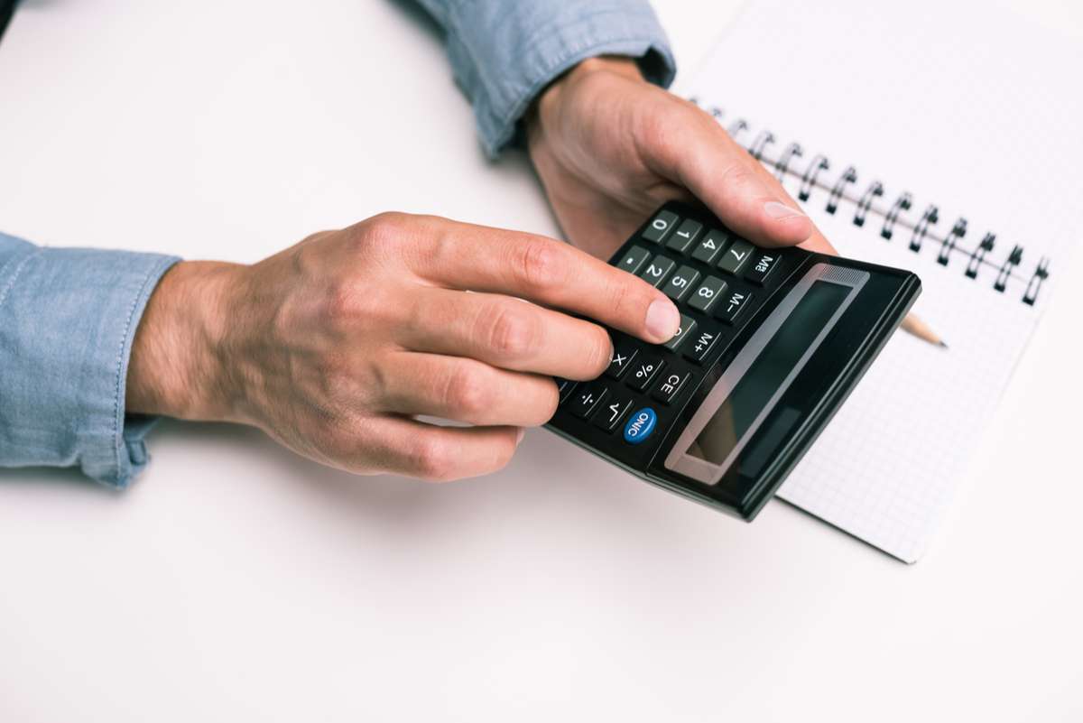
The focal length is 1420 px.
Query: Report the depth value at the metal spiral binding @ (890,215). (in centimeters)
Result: About 54.6 centimetres.
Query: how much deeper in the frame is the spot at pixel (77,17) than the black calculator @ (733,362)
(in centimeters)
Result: About 15.3 centimetres.
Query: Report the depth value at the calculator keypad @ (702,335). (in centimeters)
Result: About 46.5 centimetres.
